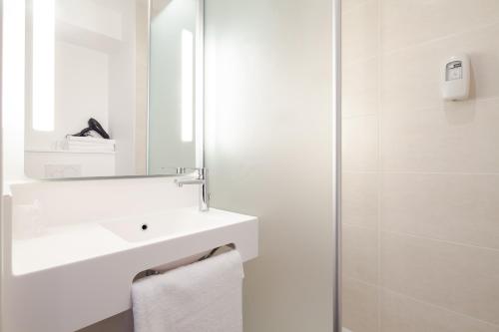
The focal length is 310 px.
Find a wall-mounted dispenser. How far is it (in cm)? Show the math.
Pixel: (456, 78)
Edges: (453, 100), (459, 55)
Size in pixels = sqrt((459 - 453)**2 + (100 - 55)**2) = 45 px
Physical size ~ 16.6 cm
Distance = focal length * physical size / size in pixels = 310 * 16.6 / 45 = 114.4 cm
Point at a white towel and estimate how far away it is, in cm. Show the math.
Pixel: (192, 297)
Edges: (134, 311), (242, 285)
Size in pixels = sqrt((242 - 134)**2 + (311 - 285)**2) = 111 px
Physical size ~ 34.8 cm
Distance = focal length * physical size / size in pixels = 310 * 34.8 / 111 = 97.2 cm
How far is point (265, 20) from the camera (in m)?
1.160
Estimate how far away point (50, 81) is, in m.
1.083
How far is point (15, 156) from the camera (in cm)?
102.5
